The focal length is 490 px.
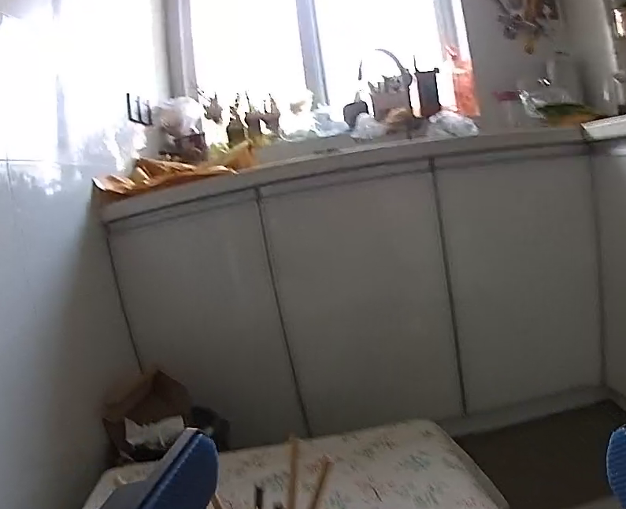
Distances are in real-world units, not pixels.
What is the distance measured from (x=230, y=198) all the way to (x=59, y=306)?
444 millimetres

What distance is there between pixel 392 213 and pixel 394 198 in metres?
0.032

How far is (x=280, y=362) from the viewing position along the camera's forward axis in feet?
3.702

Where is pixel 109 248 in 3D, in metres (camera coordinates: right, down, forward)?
(-0.505, -0.023, 1.122)

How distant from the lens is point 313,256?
3.580 ft

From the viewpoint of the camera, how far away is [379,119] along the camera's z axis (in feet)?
4.885

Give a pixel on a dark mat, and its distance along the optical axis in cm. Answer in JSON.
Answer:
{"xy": [549, 469], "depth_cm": 92.5}

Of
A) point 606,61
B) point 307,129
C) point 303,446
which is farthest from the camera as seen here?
point 307,129

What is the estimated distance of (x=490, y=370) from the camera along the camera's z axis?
110.5 cm

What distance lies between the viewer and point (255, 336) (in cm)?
112.4

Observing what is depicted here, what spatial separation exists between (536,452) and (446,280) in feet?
1.561

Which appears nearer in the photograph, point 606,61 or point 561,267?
point 561,267

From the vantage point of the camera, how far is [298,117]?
1.651 m

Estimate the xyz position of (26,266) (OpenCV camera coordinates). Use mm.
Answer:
(-534, 9, 784)

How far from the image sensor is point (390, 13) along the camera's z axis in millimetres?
1629

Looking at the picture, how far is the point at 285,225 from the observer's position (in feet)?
3.567

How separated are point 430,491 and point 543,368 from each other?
27.68 inches

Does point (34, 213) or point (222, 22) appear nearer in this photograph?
point (34, 213)
